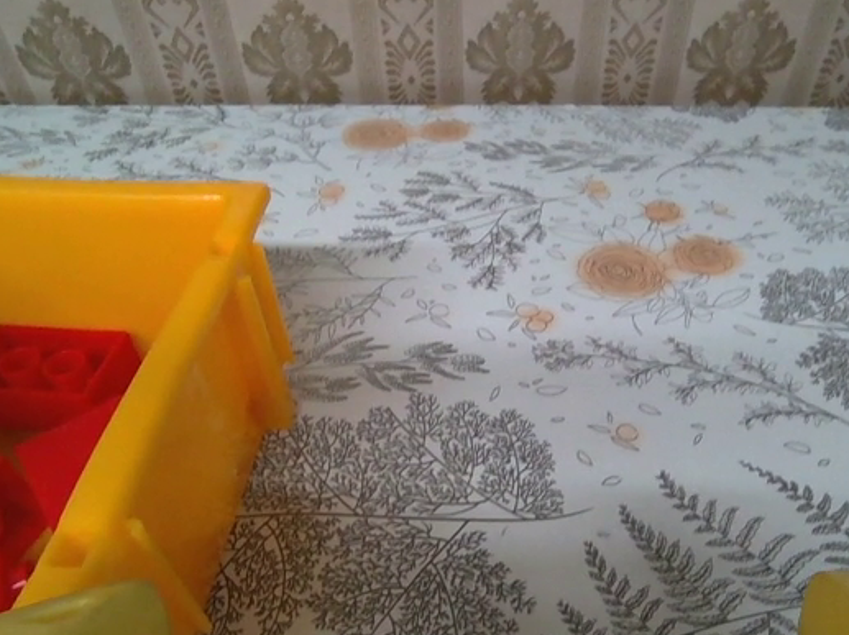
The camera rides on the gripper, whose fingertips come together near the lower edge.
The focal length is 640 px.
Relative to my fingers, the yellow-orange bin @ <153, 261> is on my left.
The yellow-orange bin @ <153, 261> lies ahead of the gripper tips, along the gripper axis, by 135 mm.
